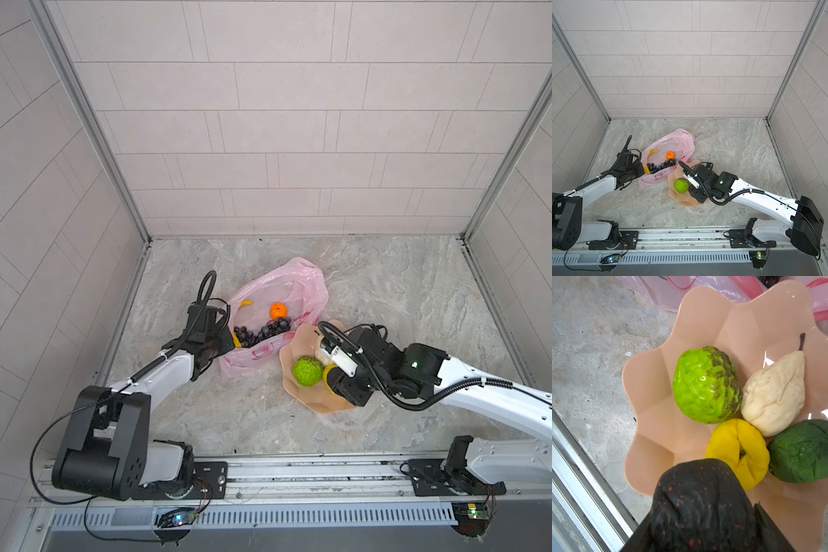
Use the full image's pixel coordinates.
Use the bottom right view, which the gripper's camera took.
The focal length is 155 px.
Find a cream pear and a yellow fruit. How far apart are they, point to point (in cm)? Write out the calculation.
Cream pear: pixel (775, 395), depth ~ 14.7 cm
Yellow fruit: pixel (739, 450), depth ~ 15.0 cm
Difference in the image plane ~ 5.9 cm
Depth difference = 15.0 - 14.7 = 0.3 cm
Distance = sqrt(difference in the image plane**2 + depth difference**2) = sqrt(5.9**2 + 0.3**2) = 5.9 cm
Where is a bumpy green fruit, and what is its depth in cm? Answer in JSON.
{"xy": [705, 386], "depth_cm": 13.8}
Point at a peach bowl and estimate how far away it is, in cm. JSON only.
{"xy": [734, 323], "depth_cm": 17.4}
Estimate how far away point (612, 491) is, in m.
0.219
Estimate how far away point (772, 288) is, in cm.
15.2
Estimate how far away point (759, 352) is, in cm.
19.2
